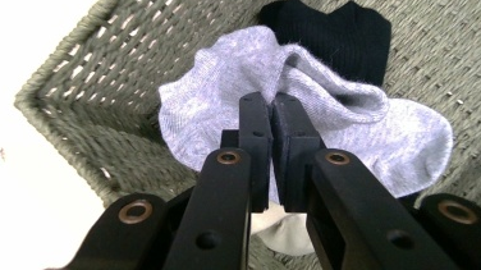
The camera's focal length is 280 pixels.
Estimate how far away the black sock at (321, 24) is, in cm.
20.4
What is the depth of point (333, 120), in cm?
13.9
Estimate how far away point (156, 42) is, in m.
0.178
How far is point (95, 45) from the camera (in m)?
0.141
